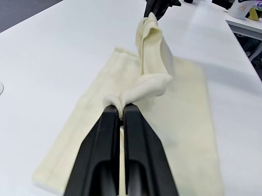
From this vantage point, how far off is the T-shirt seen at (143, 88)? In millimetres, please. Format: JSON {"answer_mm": 100}
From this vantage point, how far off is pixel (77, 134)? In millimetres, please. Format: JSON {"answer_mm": 193}
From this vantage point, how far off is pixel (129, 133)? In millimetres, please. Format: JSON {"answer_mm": 63}
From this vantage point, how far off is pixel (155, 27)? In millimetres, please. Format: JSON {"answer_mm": 167}
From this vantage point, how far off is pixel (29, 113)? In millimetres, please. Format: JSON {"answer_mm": 207}
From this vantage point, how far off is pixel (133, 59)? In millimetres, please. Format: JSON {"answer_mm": 323}
